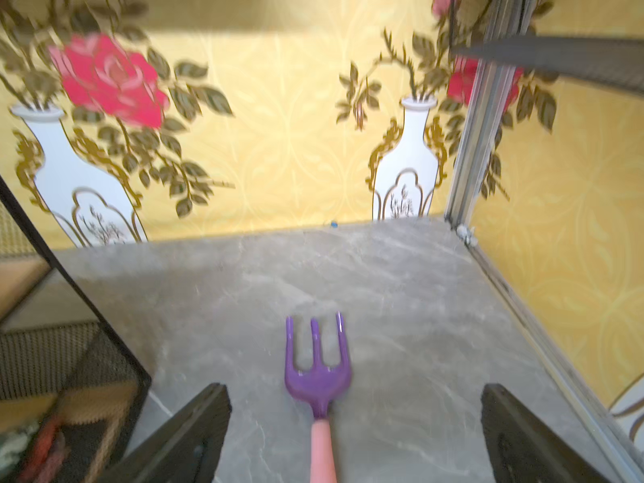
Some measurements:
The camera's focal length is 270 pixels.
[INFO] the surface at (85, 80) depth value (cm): 41.1
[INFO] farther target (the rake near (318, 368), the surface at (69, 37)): surface at (69, 37)
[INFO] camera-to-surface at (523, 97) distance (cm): 36.9
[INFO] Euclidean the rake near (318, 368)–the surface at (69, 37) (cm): 49.9
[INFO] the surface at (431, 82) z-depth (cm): 42.5
